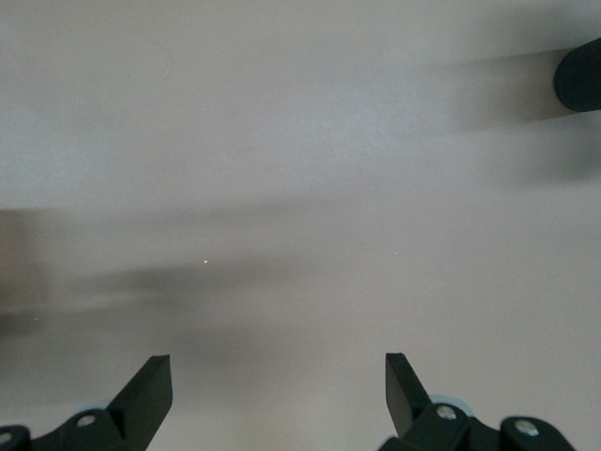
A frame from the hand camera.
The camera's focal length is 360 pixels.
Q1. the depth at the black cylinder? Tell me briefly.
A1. It's roughly 19 in from the lens.

